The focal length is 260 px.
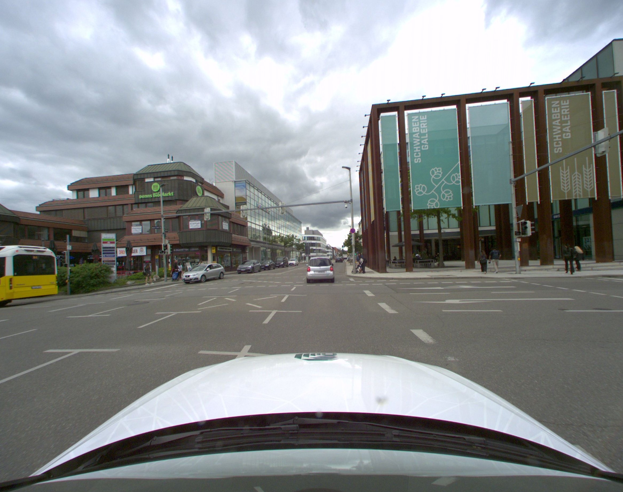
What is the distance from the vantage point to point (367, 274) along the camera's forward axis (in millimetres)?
18928

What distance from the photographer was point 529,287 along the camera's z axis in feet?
34.6

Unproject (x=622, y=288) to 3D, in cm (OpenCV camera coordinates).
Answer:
(1167, 158, 963)

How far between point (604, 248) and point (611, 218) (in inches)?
198

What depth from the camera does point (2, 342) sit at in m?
5.62

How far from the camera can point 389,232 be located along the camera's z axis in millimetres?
34357

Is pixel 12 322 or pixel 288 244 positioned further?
pixel 288 244

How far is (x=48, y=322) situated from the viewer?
7.66m

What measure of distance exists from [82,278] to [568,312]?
2574cm

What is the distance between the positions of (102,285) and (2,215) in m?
21.0

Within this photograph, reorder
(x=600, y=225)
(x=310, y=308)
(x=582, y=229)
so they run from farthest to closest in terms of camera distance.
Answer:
(x=582, y=229) > (x=600, y=225) > (x=310, y=308)

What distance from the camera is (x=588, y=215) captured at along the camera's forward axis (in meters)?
23.7

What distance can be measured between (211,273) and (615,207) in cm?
3249

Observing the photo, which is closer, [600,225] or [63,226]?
[600,225]

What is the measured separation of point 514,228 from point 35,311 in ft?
81.8

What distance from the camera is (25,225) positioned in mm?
31107

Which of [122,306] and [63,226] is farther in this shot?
[63,226]

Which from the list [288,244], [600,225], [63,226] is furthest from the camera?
[288,244]

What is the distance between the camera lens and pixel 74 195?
4132 cm

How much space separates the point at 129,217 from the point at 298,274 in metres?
23.7

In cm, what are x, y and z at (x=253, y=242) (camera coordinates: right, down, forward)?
(-1121, -53, 4961)

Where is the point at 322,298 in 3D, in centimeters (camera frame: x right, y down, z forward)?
(38, 188, 924)

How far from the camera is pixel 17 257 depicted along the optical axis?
1386 cm
